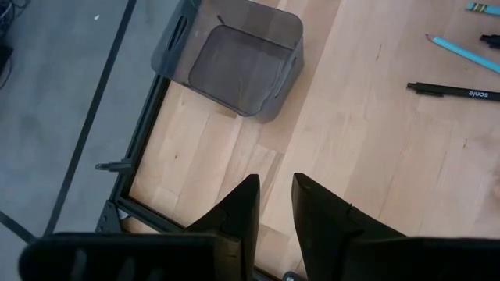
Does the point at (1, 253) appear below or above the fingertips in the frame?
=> Below.
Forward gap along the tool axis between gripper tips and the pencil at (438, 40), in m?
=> 0.25 m.
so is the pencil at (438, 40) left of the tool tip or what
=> No.
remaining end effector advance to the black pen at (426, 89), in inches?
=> 9 in.
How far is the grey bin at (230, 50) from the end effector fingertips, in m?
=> 0.35 m.
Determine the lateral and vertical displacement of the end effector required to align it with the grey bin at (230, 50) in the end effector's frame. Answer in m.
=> 0.05 m to the left, then 0.06 m up.
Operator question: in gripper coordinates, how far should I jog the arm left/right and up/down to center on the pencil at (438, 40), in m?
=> 0.23 m to the right, then 0.07 m up.
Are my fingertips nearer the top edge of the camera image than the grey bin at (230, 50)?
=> No.
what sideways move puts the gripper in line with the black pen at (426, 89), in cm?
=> 21 cm to the right.
